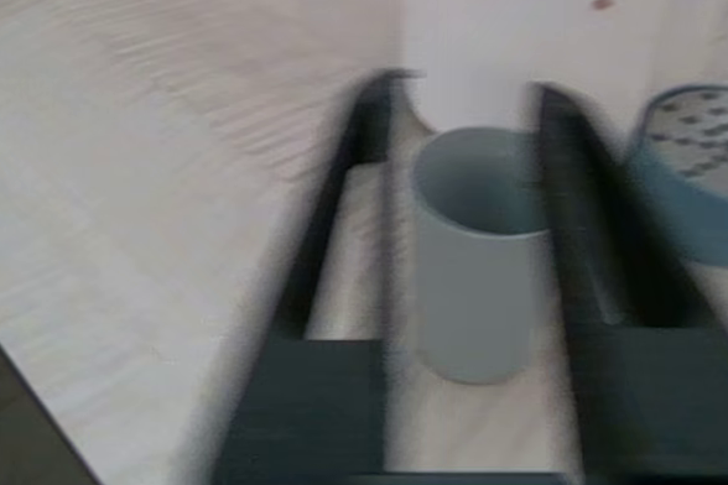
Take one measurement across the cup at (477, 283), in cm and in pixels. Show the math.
True size ≈ 12.8 cm
Endpoints: (476, 385), (481, 128)
Apparent size = √((481 - 476)² + (385 - 128)²) = 257 px
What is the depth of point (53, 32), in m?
0.693
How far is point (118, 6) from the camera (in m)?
0.735
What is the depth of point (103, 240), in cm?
48.2
